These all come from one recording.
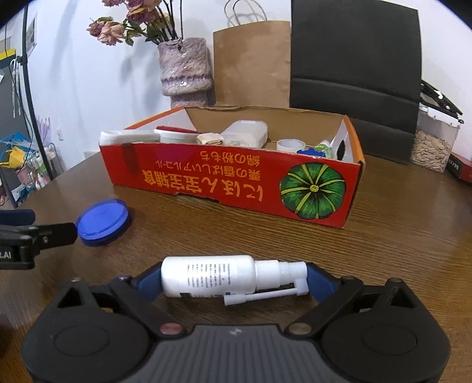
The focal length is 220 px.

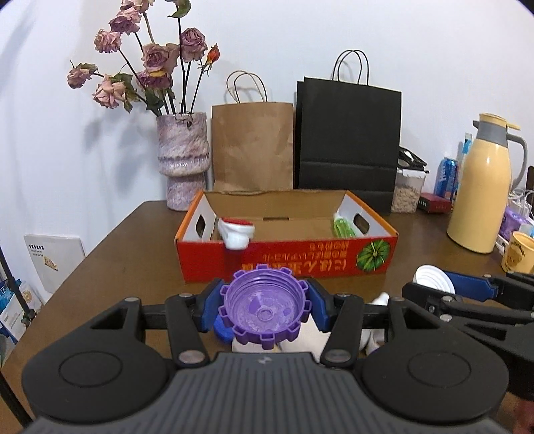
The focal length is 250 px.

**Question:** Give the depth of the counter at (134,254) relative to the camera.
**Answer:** 41.9 cm.

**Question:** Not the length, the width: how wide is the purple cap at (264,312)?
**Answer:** 4.8 cm.

